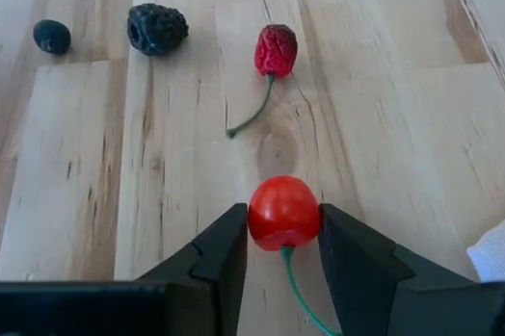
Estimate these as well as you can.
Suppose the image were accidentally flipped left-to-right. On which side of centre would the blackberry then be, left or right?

Right.

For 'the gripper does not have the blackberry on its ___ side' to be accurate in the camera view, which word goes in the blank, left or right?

Right.

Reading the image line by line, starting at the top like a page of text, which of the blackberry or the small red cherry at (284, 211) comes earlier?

The blackberry.

